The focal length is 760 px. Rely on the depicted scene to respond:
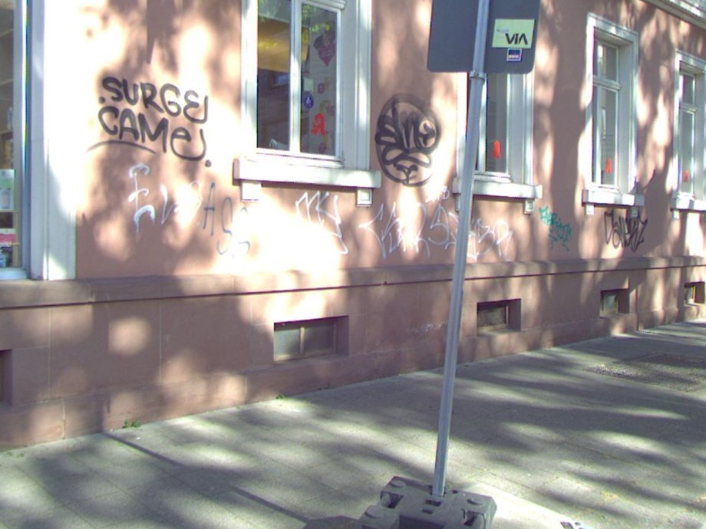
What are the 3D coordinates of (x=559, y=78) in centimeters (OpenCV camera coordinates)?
(221, -194, 840)

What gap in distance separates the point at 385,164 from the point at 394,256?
76cm

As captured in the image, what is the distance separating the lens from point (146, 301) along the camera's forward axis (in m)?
4.69

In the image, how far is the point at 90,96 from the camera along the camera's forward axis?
4414 millimetres

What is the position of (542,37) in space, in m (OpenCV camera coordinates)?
(0.71, -0.83, 2.95)

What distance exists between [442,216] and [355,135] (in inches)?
49.8

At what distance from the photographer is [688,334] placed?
30.9ft

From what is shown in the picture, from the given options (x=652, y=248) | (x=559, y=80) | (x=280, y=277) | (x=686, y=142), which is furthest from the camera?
(x=686, y=142)

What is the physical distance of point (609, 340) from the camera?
8629mm

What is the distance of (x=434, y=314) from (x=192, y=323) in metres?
2.59

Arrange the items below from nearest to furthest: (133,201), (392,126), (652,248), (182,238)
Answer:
(133,201) → (182,238) → (392,126) → (652,248)

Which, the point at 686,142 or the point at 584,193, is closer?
the point at 584,193

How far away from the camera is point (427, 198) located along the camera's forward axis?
6.79 meters

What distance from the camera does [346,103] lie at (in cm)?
625

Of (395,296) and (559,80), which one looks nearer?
(395,296)

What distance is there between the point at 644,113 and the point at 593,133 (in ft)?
4.69

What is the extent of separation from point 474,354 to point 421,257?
1113 mm

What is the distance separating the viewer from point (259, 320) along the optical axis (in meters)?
5.37

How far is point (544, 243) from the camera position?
8318mm

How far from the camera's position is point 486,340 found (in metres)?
7.39

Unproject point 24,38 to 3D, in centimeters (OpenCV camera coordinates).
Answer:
(-193, -128, 428)

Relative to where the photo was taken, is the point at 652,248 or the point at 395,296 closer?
the point at 395,296

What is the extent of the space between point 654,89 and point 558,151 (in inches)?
103
